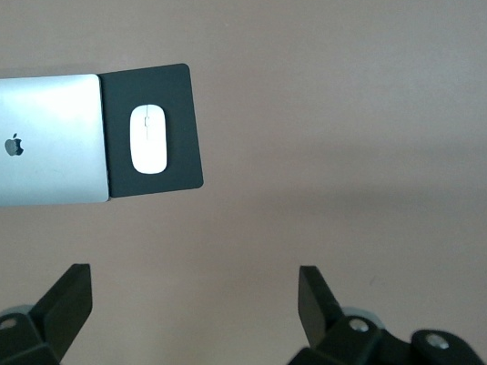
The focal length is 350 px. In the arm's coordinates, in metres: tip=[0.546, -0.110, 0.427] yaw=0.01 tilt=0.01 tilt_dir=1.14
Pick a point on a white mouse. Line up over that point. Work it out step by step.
White mouse: at (147, 116)
Spot straight below the gripper: (209, 168)
Error right in the picture ≈ -0.098 m
Error up in the picture ≈ 0.088 m
Picture right, in the arm's axes = (cos(yaw), sin(yaw)) = (cos(0.01), sin(0.01)) = (1.000, 0.010)
Picture up, in the arm's axes = (-sin(yaw), cos(yaw)) = (-0.010, 1.000)
Move = error right × picture right + error up × picture up = -0.098 × (1.000, 0.010) + 0.088 × (-0.010, 1.000) = (-0.099, 0.087) m
Goal = tip + move = (0.546, -0.110) + (-0.099, 0.087) = (0.447, -0.023) m
Distance to move = √((-0.099)² + 0.087²) = 0.132 m
Already lined up (within 0.02 m)? 0.132 ≥ 0.02, so no
